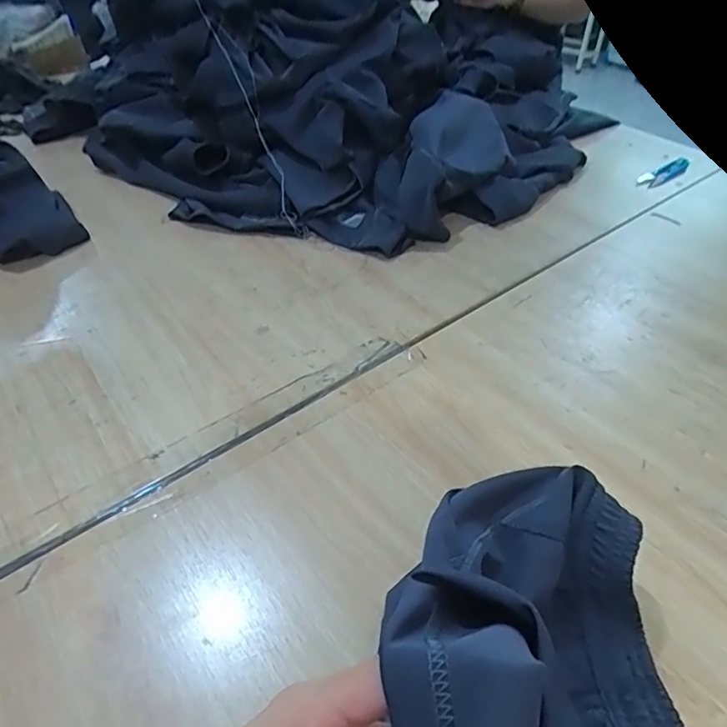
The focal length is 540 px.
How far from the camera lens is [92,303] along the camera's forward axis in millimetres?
637

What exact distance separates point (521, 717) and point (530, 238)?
0.637m

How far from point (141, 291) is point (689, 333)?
0.624 meters

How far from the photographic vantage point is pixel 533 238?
72.3 cm

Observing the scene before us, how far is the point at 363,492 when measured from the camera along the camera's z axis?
445 mm

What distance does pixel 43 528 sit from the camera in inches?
16.64

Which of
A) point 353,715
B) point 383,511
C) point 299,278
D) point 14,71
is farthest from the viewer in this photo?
point 14,71

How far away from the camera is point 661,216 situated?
30.08 inches

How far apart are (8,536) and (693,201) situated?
919 mm

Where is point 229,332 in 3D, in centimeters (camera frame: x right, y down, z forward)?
(-14.4, -3.4, 58.6)

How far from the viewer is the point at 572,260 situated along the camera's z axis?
0.690m

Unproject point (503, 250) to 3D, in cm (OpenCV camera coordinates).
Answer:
(18.2, -14.6, 70.5)

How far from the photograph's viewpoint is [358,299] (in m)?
0.622

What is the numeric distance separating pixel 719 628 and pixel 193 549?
374 millimetres

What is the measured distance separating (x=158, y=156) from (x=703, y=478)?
77.8cm

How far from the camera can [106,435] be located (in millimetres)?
490

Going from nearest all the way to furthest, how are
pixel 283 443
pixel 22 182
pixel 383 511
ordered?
pixel 383 511 → pixel 283 443 → pixel 22 182

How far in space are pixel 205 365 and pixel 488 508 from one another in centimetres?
32.9

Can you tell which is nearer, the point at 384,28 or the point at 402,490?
the point at 402,490

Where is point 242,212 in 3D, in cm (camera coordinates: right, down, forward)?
(-17.0, -21.2, 76.2)

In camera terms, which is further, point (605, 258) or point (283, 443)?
point (605, 258)

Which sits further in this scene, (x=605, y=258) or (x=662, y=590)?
(x=605, y=258)

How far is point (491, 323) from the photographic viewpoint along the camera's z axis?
1.959ft
